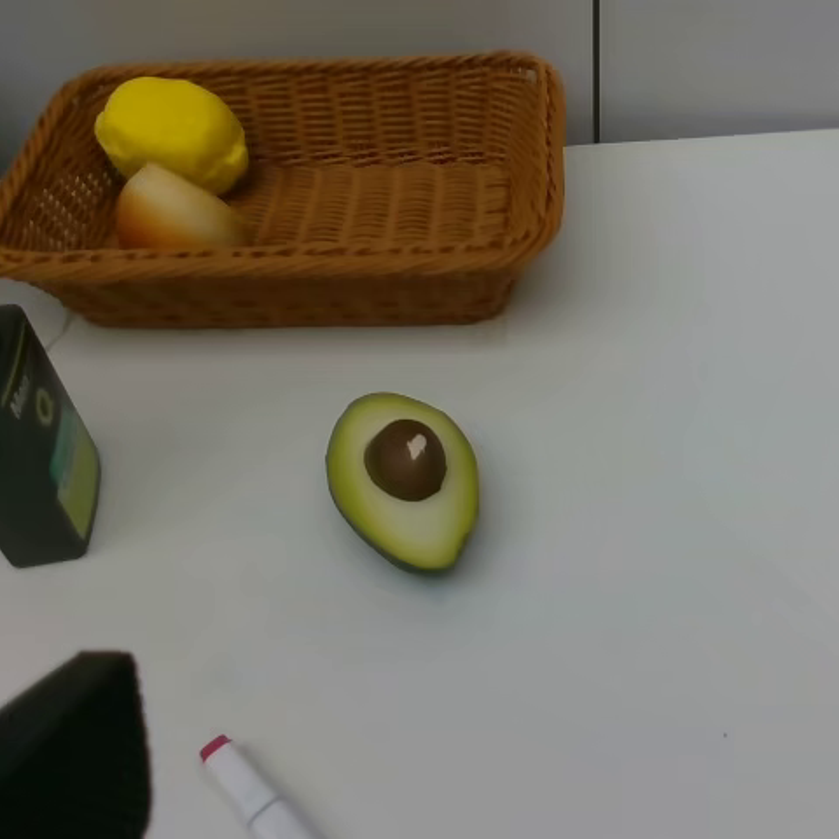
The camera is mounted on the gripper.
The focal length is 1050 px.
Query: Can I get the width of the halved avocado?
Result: about 7.2 cm
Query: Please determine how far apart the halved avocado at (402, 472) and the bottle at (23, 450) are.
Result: about 14.9 cm
